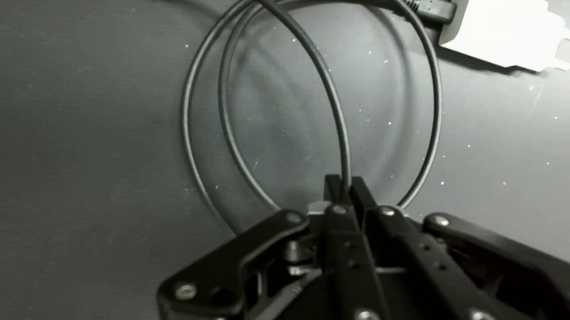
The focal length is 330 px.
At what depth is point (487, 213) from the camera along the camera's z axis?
0.753ft

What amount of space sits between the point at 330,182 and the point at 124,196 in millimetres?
133

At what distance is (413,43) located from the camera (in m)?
0.209

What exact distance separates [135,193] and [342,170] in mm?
131

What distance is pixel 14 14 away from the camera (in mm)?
186

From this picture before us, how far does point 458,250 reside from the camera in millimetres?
115

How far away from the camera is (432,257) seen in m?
0.093

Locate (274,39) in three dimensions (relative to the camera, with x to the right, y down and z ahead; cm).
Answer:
(-0.8, -7.5, 20.2)

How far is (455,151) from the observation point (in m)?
0.221

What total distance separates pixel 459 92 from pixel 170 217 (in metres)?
0.206

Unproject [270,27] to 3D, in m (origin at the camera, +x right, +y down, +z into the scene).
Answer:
(-0.010, -0.082, 0.201)

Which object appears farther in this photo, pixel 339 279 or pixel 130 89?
pixel 130 89

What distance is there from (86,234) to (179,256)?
5.9 centimetres

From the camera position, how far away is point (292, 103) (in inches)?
8.17

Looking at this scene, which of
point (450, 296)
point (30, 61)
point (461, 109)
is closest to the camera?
point (450, 296)

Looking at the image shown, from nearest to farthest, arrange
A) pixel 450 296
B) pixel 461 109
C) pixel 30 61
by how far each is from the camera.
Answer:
1. pixel 450 296
2. pixel 30 61
3. pixel 461 109

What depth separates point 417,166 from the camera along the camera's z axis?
0.220 meters

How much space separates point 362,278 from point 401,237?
29 mm

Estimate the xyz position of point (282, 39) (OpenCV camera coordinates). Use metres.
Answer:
(-0.003, -0.076, 0.202)

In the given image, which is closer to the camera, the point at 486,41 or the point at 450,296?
the point at 450,296

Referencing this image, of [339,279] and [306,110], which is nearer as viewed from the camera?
[339,279]

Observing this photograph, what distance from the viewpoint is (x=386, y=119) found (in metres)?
0.214

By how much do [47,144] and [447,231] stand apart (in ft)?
0.720
